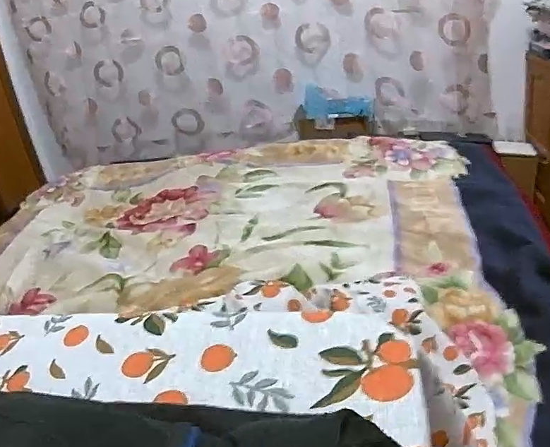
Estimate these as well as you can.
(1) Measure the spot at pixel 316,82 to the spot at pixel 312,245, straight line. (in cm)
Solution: 117.0 centimetres
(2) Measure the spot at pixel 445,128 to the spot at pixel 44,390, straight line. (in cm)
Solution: 179.0 centimetres
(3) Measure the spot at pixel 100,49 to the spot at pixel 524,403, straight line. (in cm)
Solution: 198.9 centimetres
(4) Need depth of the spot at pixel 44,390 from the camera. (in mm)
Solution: 235 millimetres
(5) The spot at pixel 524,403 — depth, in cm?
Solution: 43.3 centimetres
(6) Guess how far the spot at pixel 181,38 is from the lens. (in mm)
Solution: 1729 millimetres
